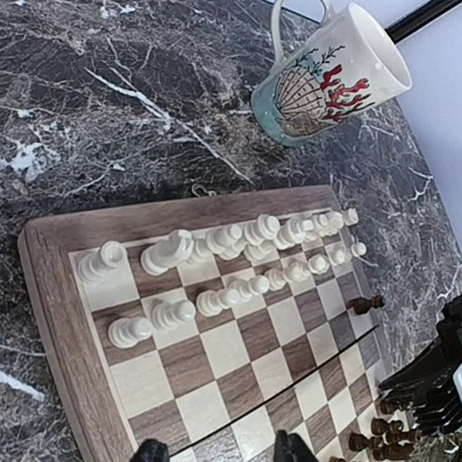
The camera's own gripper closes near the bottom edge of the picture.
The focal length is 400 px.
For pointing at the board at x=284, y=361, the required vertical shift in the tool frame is down.
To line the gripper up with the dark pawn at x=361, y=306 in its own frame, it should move 0.127 metres right and 0.102 metres down.
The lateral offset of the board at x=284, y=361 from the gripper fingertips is 0.046 metres right.
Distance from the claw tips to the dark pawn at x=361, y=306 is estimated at 0.275 metres.
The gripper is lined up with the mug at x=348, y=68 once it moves 0.106 metres right and 0.097 metres up.
